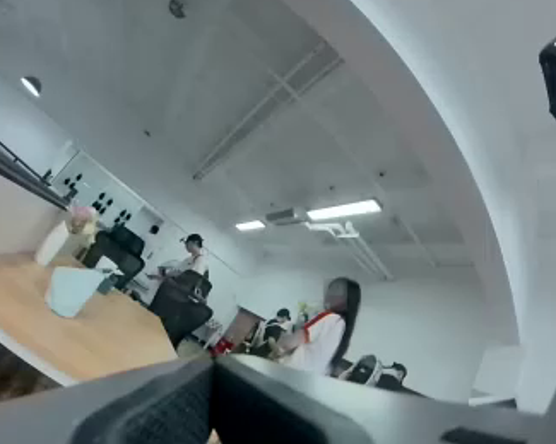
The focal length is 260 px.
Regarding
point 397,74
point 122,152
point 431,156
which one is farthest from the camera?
point 122,152

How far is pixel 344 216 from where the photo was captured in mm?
3428

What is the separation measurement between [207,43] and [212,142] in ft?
6.757

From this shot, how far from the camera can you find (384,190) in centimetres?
332.0

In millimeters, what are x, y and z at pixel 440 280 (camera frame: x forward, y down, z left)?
(3316, 758, -2203)

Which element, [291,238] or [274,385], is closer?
[274,385]

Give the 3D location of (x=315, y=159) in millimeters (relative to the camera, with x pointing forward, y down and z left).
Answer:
(3689, -880, -546)

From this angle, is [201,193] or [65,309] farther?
[201,193]

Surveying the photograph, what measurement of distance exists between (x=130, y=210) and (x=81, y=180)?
1.299m

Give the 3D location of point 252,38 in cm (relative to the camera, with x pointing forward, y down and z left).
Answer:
(261.9, -211.0, 19.7)

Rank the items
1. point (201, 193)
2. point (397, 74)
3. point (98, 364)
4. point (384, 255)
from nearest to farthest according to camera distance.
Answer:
point (98, 364), point (397, 74), point (384, 255), point (201, 193)

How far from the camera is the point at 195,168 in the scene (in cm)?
580.0

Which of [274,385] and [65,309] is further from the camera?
[65,309]

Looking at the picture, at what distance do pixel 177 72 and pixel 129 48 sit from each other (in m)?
0.970

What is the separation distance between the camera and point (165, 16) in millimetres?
2650

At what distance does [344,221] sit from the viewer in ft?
12.132

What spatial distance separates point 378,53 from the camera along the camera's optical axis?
96.9 cm

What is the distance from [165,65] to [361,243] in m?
3.967

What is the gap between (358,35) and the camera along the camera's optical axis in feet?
3.076

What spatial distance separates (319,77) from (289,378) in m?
2.919

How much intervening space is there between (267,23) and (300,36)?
0.384 meters

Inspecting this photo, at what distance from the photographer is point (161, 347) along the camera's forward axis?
0.969m

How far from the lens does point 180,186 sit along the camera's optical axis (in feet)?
18.493
